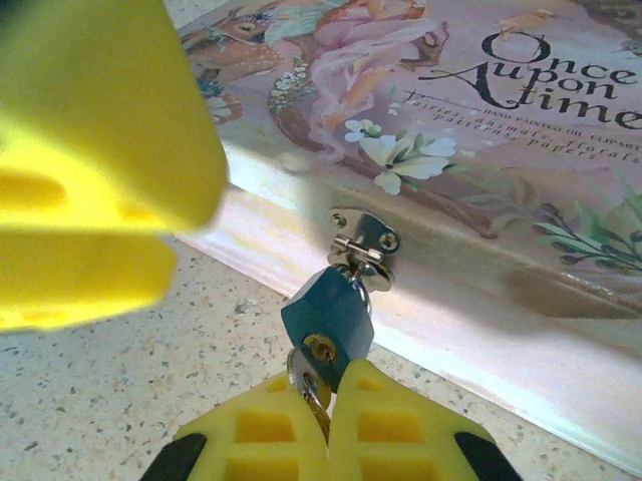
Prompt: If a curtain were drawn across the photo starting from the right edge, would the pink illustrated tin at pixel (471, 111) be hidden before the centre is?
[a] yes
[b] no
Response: a

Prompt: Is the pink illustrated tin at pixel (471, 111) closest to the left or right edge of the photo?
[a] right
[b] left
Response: a

